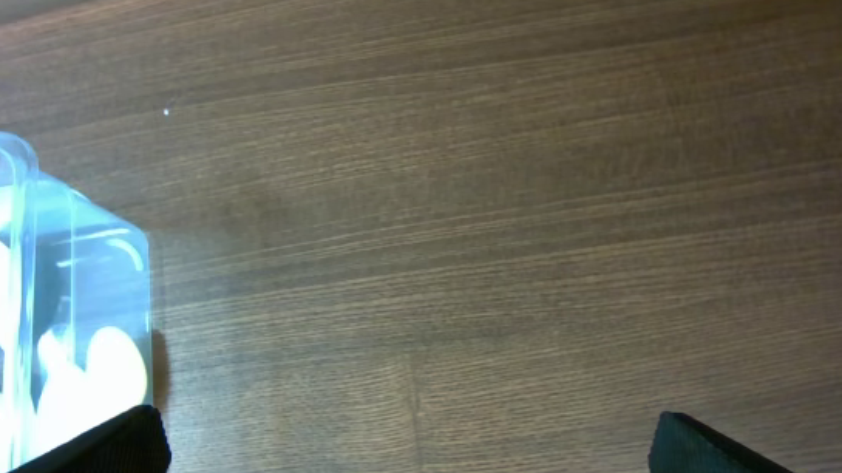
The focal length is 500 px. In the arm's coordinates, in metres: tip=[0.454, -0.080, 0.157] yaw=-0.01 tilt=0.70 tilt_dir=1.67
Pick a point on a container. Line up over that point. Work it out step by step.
Container: at (33, 260)
Spot straight below the gripper: (439, 404)
Error right in the image ≈ -0.163 m
Error up in the image ≈ 0.057 m
Image right, in the arm's axes = (cos(yaw), sin(yaw)) = (cos(-0.01), sin(-0.01)) = (1.000, -0.010)
Image up, in the arm's axes = (-sin(yaw), cos(yaw)) = (0.010, 1.000)
Move = error right × image right + error up × image up = -0.163 × (1.000, -0.010) + 0.057 × (0.010, 1.000) = (-0.162, 0.059) m
New position = tip + move = (0.454, -0.080) + (-0.162, 0.059) = (0.292, -0.021) m
Length of the move = √((-0.162)² + 0.059²) = 0.172 m
Already lined up (within 0.02 m)? 0.172 ≥ 0.02, so no
